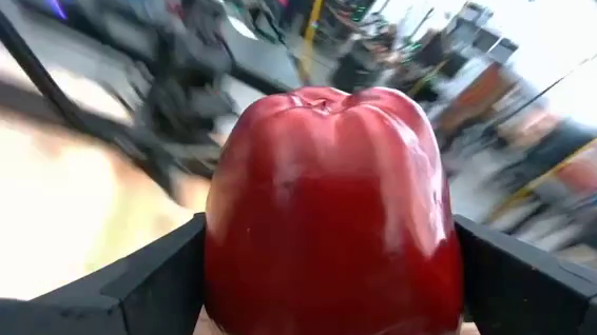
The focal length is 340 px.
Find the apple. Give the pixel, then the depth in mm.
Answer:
(329, 224), 74 mm

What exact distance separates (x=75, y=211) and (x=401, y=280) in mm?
544

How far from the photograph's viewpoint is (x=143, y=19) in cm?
95.6

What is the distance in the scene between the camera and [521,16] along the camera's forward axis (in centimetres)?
395.1

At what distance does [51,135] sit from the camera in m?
0.573

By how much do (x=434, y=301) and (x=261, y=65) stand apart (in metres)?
1.011

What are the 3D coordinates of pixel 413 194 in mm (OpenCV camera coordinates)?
(26, 6, 78)

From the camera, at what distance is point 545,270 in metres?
0.069

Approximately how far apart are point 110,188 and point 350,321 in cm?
57.7

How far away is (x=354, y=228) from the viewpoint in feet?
0.243

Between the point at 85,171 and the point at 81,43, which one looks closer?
the point at 85,171

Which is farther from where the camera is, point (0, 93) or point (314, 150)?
point (0, 93)

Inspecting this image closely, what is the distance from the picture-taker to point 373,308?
7.5 cm

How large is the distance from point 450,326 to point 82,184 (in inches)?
23.12

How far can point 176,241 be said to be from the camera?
0.083m

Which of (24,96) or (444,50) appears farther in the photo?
(444,50)

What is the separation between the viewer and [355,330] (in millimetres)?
75

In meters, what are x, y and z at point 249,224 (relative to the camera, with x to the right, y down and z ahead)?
(-0.011, 0.013, 0.079)
